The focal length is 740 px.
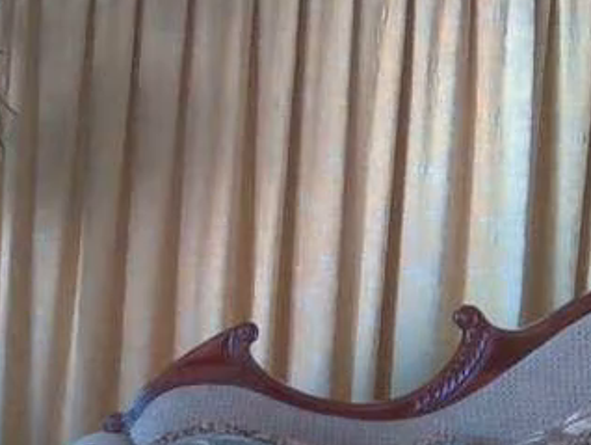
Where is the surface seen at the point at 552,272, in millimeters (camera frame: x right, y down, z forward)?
(822, 165, 2417)

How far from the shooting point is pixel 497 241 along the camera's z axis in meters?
2.356

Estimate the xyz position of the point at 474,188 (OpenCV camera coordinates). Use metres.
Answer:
(0.567, -0.103, 2.407)

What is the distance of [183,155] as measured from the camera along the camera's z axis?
242.6 cm

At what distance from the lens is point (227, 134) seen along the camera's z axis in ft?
7.943

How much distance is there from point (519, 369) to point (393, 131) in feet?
2.982

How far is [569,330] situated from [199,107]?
1.319 meters

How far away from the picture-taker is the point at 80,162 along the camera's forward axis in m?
2.414

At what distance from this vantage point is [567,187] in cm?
242.8

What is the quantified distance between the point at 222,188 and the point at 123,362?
0.663 metres

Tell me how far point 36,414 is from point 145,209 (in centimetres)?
79.0

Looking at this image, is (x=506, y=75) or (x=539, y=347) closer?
(x=539, y=347)

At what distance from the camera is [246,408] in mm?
1749

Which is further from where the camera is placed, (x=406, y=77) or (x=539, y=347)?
(x=406, y=77)

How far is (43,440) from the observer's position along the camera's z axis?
7.776 ft

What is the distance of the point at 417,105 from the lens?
7.952ft

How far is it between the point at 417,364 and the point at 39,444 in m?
1.279

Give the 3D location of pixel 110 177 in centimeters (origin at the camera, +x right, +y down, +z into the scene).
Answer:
(-61.6, -14.8, 241.3)

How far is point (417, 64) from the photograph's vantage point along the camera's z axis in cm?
243.2

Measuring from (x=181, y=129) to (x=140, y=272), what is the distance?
0.491 meters
